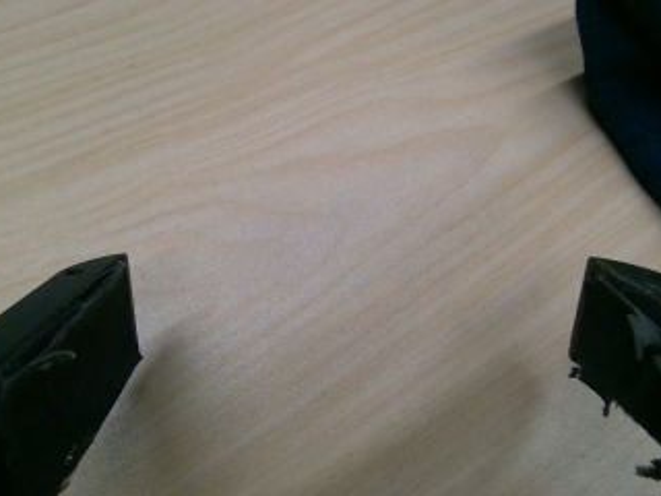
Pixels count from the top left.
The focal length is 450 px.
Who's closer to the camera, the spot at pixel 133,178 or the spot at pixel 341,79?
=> the spot at pixel 133,178
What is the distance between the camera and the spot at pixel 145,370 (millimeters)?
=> 102 mm
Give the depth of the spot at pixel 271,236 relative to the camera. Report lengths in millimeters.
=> 118 mm
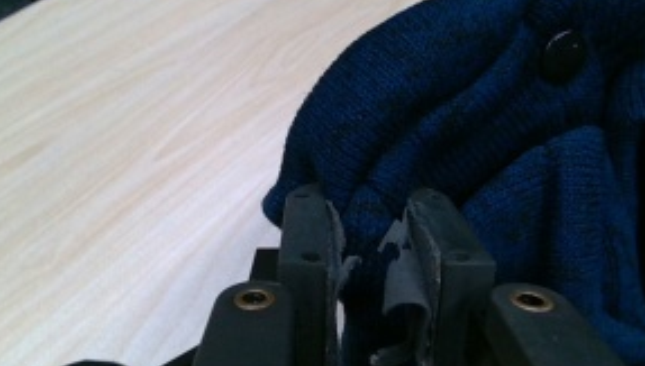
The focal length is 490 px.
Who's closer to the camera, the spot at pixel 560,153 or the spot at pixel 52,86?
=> the spot at pixel 560,153
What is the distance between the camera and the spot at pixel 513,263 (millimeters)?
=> 97 mm
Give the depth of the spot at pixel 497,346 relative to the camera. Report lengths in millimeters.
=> 62 mm
